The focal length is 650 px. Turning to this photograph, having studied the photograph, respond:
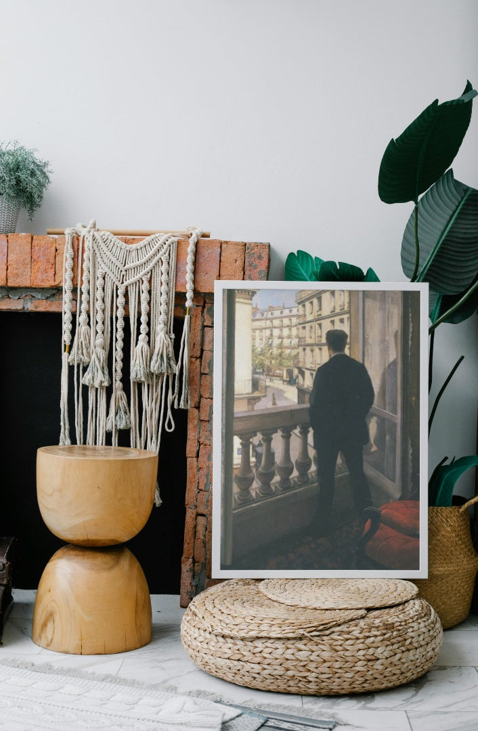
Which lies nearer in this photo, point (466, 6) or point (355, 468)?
point (355, 468)

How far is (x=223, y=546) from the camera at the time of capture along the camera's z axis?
1.91 meters

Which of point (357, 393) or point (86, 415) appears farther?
point (86, 415)

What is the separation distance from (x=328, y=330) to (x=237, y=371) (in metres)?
0.29

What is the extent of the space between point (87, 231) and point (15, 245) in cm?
24

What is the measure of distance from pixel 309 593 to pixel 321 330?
737 mm

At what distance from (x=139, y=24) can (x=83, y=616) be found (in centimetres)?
204

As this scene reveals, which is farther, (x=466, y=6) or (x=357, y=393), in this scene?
(x=466, y=6)

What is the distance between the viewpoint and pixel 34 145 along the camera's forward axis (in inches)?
95.0

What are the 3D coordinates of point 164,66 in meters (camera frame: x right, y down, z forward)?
(-0.27, -1.10, 2.41)

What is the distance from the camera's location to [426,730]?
143 centimetres

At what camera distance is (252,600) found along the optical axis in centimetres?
176

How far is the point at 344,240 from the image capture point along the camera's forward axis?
241 cm

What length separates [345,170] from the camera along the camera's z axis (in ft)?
7.88

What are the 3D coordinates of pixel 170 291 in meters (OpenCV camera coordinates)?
(-0.22, -0.24, 2.15)

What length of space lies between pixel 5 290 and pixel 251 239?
88cm

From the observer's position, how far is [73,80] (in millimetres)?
2418

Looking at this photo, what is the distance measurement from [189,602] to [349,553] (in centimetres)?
62

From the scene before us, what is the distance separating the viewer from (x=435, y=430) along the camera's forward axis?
243cm

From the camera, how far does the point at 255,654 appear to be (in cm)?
156

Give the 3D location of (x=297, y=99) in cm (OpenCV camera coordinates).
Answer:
(22, -98, 240)
